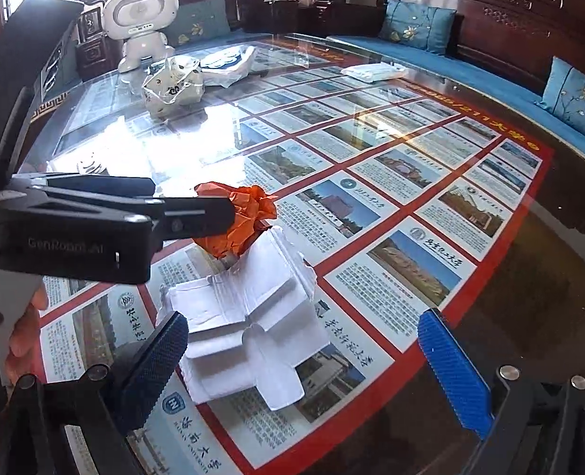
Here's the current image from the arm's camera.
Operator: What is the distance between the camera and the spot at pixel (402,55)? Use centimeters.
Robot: 112.9 centimetres
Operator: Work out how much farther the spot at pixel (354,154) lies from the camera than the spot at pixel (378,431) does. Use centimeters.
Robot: 17.8 centimetres
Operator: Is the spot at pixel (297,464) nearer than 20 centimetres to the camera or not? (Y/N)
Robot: Y
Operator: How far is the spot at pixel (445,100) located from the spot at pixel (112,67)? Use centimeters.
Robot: 159.1 centimetres
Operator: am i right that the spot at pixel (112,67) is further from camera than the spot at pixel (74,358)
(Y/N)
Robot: Y
